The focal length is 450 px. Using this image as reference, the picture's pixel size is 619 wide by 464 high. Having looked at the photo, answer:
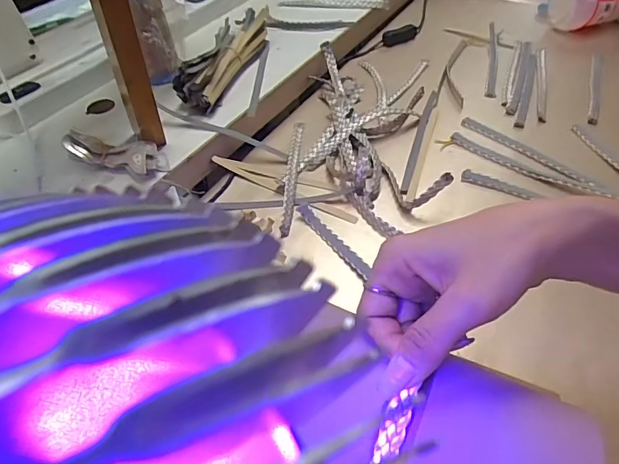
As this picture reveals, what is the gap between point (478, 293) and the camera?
0.686 feet

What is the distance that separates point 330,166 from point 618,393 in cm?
34.0

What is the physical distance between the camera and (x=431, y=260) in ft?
0.753

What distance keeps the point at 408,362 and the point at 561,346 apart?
21.1cm

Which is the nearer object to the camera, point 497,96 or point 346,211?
point 346,211

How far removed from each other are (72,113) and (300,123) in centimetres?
28.7

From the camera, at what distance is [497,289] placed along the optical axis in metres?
0.208

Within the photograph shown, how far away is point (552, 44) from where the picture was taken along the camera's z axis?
69.7 centimetres

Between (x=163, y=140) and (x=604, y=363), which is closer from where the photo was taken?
(x=604, y=363)

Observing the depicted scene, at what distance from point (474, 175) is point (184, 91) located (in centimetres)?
34.9

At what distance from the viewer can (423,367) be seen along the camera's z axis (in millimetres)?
212

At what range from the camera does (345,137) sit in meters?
0.533

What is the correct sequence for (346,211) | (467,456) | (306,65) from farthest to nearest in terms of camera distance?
(306,65) → (346,211) → (467,456)

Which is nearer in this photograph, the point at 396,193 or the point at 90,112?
the point at 396,193

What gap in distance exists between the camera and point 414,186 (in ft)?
1.621

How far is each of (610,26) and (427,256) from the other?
0.731m

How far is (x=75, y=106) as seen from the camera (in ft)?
1.895

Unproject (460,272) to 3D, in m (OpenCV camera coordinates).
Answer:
(0.072, 0.019, 0.215)

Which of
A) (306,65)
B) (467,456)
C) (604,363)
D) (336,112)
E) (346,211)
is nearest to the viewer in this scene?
(467,456)

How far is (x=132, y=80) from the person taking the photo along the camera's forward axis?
437mm

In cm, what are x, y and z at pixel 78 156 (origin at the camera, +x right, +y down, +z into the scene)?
(-24.6, -8.1, 48.1)

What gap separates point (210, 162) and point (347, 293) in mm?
230

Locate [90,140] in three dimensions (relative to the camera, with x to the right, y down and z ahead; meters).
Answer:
(-0.236, -0.099, 0.486)
